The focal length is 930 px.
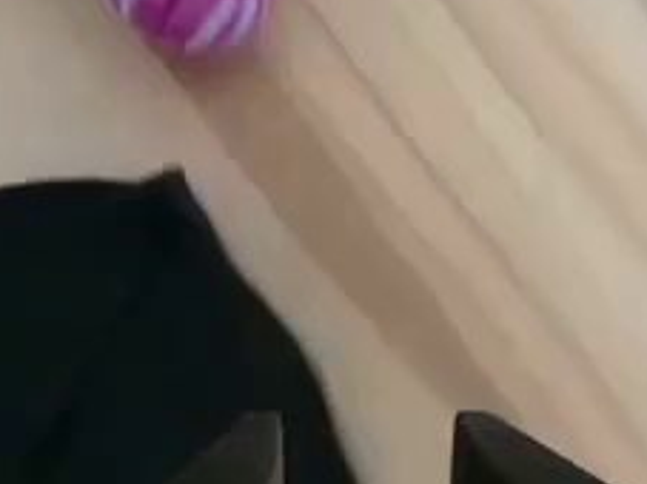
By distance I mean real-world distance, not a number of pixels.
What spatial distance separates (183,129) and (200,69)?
2.0 cm

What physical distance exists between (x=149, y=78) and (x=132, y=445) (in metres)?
0.12

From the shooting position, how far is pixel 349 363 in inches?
11.33

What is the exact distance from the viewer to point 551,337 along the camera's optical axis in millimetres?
295

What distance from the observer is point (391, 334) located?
0.29m

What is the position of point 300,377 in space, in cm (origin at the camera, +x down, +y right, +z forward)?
(4.1, -0.7, 27.7)

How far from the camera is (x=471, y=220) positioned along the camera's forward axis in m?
0.30

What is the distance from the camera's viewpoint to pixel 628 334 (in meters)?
0.30

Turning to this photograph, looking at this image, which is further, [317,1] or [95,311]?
[317,1]

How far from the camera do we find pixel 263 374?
272 millimetres

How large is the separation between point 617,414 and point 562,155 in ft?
0.28

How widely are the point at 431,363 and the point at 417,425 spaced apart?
2.0 cm

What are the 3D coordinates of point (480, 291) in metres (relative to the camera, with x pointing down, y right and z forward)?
(0.016, 0.049, 0.295)

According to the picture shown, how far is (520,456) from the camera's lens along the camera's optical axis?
0.303 feet

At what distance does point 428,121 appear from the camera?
30.4 cm

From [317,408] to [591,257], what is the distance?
101 mm

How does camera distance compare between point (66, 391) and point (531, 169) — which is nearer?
point (66, 391)

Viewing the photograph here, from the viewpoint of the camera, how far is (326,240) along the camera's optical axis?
0.29 metres

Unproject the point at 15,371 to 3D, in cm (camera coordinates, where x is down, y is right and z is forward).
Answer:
(3.8, -8.9, 26.4)

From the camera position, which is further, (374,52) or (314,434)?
(374,52)

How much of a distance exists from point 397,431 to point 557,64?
0.13 meters
